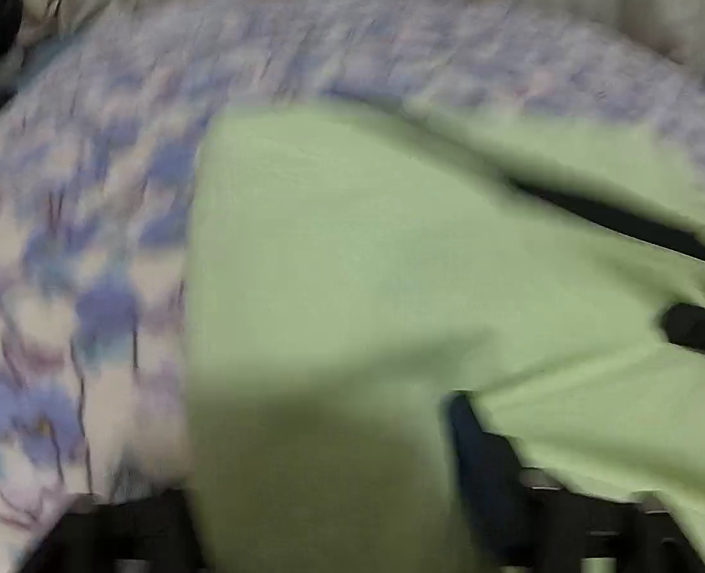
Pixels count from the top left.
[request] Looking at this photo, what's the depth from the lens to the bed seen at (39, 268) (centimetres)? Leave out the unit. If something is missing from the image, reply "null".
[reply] 16.0
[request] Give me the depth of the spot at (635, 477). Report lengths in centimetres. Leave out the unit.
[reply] 11.4
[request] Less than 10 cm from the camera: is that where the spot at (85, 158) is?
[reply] no
